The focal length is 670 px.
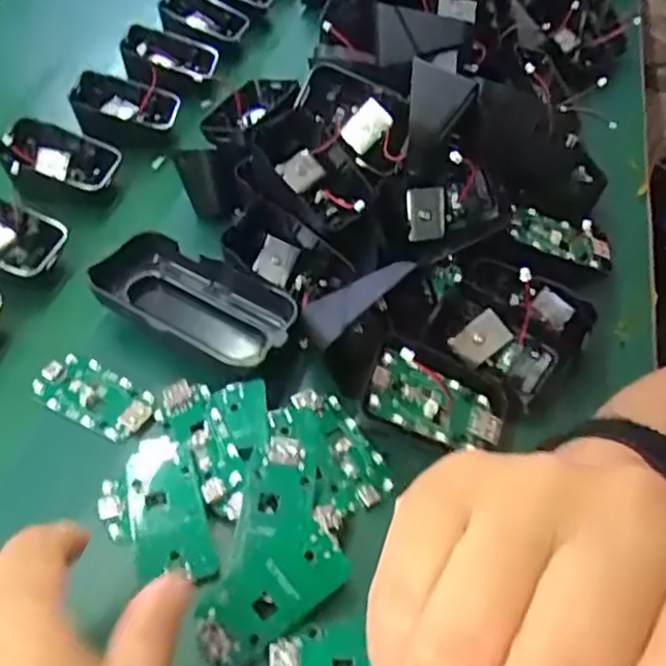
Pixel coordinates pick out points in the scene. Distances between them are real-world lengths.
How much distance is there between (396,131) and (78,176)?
20.8cm

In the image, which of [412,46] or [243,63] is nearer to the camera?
[412,46]

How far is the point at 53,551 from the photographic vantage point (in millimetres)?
206

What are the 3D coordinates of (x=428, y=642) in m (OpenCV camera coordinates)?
(0.016, 0.053, 0.116)

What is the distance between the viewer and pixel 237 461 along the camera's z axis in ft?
0.979

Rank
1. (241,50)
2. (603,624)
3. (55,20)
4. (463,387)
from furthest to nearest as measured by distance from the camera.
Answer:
(55,20)
(241,50)
(463,387)
(603,624)

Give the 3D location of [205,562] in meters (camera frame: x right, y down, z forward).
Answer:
(-0.053, 0.094, 0.277)

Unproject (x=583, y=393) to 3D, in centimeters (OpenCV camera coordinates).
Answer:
(12.6, 3.0, 33.8)

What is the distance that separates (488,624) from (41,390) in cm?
27.9

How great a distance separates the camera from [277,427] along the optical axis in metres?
0.315

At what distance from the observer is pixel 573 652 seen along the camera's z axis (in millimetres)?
105

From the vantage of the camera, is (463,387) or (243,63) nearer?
(463,387)

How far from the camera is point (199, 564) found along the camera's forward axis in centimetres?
27.7

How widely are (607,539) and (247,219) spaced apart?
27.6 cm

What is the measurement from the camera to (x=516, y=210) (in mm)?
380

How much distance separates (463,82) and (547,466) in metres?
0.293

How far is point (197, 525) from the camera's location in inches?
11.27

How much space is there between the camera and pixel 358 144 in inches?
15.61

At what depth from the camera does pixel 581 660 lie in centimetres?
10.4

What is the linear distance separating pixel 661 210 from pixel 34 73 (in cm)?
98.6

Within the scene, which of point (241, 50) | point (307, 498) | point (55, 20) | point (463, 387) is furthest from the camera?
point (55, 20)

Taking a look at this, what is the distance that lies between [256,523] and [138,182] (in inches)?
10.65

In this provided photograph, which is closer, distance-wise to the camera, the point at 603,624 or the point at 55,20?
the point at 603,624
